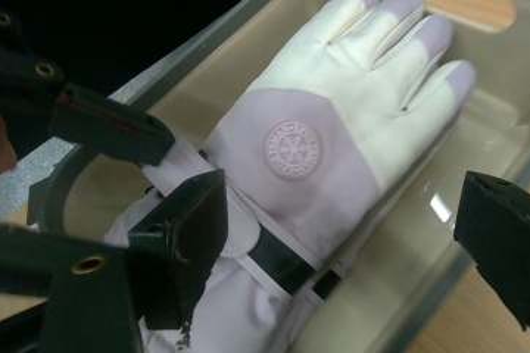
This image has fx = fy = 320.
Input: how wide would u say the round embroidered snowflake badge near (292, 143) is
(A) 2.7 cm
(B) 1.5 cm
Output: A
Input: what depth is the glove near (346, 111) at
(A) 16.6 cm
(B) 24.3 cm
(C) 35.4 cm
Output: A
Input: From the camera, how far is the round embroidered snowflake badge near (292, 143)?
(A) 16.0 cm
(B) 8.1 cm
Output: A
